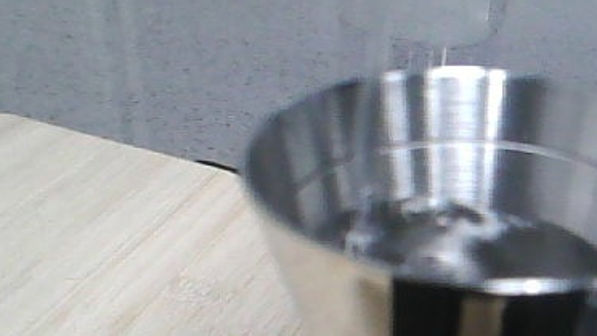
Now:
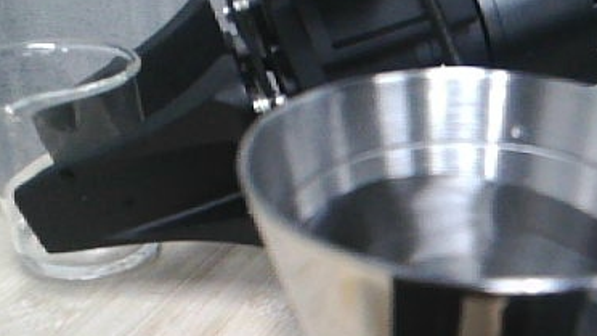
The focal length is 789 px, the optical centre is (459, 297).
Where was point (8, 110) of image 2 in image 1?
moved
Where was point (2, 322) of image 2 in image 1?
out of view
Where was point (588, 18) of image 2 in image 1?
moved
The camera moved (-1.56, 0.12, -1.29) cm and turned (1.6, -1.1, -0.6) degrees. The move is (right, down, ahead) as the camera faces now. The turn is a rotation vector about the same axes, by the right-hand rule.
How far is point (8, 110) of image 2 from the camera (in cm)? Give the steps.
Same point in image 1: it moved, so can't triangulate
Depth by eye ≈ 21.7 cm
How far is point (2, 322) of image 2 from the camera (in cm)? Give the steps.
Same point in image 1: out of view, so can't triangulate
Depth by eye ≈ 23.5 cm
